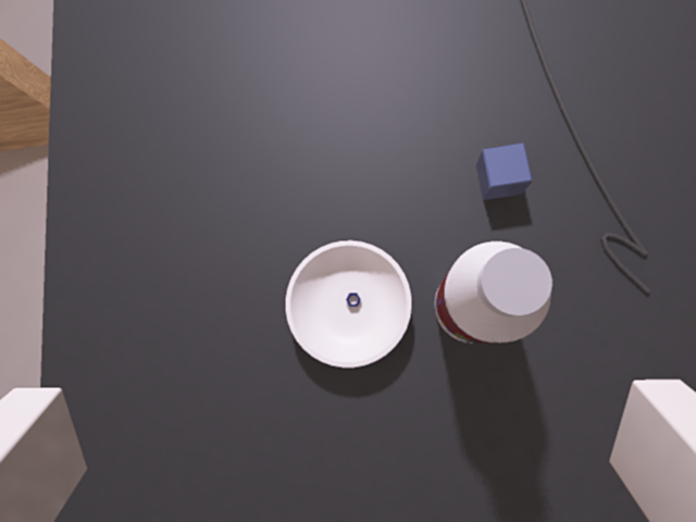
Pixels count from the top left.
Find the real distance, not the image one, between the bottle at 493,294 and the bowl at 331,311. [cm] 15.0
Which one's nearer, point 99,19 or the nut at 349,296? nut at 349,296
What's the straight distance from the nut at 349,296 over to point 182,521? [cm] 19.4
